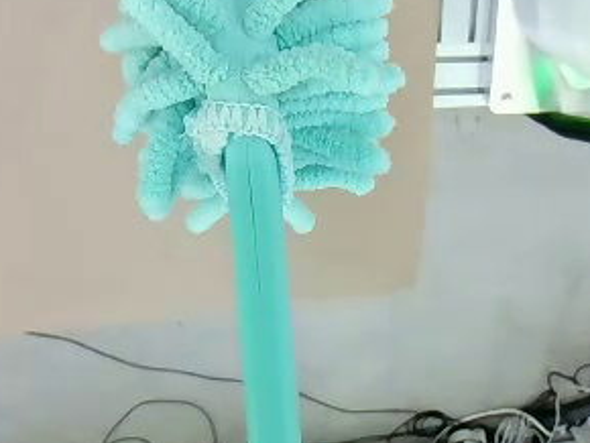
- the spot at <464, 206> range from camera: 5.3ft.
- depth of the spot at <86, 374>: 5.7ft.
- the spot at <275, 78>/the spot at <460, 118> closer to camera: The spot at <275, 78>.
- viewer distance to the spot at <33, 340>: 5.5ft.
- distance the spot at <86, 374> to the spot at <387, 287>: 4.5ft.
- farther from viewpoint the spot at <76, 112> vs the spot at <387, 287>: The spot at <387, 287>.
